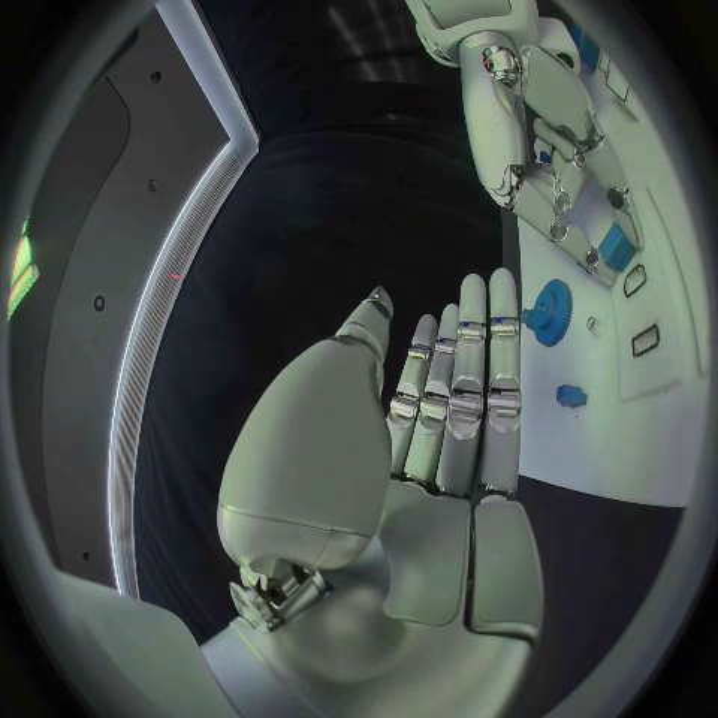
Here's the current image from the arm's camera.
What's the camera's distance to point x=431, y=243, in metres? 0.639 metres
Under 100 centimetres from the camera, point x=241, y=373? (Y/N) Y
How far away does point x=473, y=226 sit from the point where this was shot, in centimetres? 61.9 centimetres
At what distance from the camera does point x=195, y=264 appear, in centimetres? 91.5 centimetres
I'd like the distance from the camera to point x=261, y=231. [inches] 32.6 inches
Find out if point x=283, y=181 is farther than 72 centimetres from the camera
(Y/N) Y
